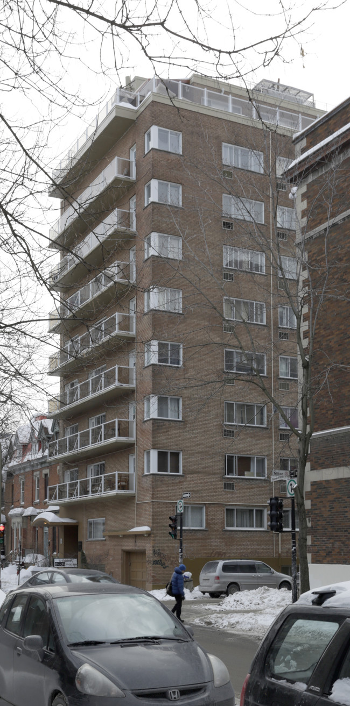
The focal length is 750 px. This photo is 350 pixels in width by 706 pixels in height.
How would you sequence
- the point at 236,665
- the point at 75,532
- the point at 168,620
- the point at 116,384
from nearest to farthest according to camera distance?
the point at 168,620
the point at 236,665
the point at 116,384
the point at 75,532

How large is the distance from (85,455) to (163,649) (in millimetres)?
35049

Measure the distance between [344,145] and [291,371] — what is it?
20568mm

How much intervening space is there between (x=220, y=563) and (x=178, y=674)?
976 inches

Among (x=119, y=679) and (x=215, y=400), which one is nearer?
(x=119, y=679)

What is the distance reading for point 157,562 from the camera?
108 feet

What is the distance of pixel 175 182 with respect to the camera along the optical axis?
36312 mm

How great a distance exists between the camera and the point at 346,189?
63.2 feet

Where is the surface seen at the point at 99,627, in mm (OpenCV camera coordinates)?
(-705, 2577, 7031)

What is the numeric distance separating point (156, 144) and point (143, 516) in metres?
17.6

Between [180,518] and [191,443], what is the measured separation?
27.9 ft

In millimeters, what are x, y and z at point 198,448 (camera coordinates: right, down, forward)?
(1120, 4481, 35031)

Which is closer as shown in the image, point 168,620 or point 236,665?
point 168,620

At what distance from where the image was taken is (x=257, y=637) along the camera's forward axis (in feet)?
56.2

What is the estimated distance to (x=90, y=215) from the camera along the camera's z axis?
8.98 m

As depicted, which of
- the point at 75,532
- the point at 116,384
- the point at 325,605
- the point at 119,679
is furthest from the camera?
the point at 75,532

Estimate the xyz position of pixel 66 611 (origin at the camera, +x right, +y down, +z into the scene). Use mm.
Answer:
(-1048, 2497, 7238)

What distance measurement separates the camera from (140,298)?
3284cm

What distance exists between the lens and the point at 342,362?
62.3 ft

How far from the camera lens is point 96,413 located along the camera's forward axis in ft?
134

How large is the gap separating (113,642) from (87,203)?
5.03 m

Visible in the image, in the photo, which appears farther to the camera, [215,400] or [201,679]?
[215,400]

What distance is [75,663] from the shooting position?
6.36 meters
